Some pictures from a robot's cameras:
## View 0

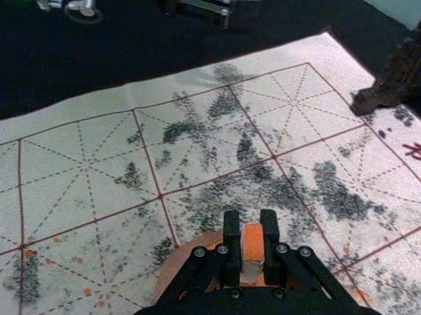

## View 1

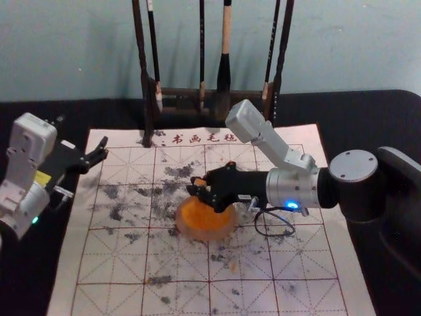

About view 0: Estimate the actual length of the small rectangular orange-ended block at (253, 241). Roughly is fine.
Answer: 17mm end to end.
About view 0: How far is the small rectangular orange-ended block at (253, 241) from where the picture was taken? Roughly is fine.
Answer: 149mm, roughly.
